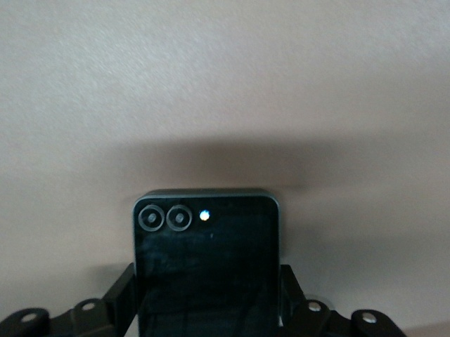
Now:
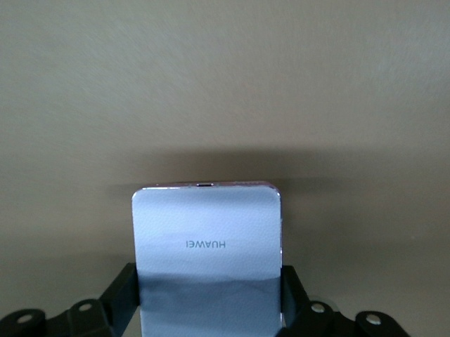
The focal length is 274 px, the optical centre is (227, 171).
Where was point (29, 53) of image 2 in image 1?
[16, 16]
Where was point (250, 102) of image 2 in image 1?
[290, 54]
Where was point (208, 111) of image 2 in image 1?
[240, 71]
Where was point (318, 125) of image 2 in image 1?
[372, 76]
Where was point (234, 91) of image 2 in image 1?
[269, 43]
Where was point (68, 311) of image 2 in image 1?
on the gripper
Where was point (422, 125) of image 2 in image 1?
out of view
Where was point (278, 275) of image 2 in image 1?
moved
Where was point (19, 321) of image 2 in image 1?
on the gripper
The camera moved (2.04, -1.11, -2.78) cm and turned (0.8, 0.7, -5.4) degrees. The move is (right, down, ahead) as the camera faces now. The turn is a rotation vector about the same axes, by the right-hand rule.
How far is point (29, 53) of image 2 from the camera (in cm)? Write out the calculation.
Same point in image 1: (16, 16)
Lens distortion: small
With the camera's turn undone = (16, 16) rotated by (-0.8, -0.7, 5.4) degrees = (28, 0)
Disparity in y = 0 - 53 = -53 px
Pixels from centre = 0 - 171 = -171 px
Depth = (focal length · move down - pixels from centre · move ahead) / disparity = (274 · (-1.11) - (-171) · (-2.78)) / (-53) = (-304.14 - 475.38) / (-53) = -779.52 / (-53) = 14.7 cm
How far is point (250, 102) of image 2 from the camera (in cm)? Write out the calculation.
Same point in image 1: (290, 54)
Lens distortion: small
With the camera's turn undone = (290, 54) rotated by (-0.8, -0.7, 5.4) degrees = (297, 65)
Disparity in x = 297 - 250 = 47 px
Pixels from centre = 297 - 227 = 70 px
Depth = (focal length · move right - pixels from centre · move ahead) / disparity = (274 · 2.04 - 70 · (-2.78)) / 47 = (558.96 - (-194.6)) / 47 = 753.56 / 47 = 16.0 cm
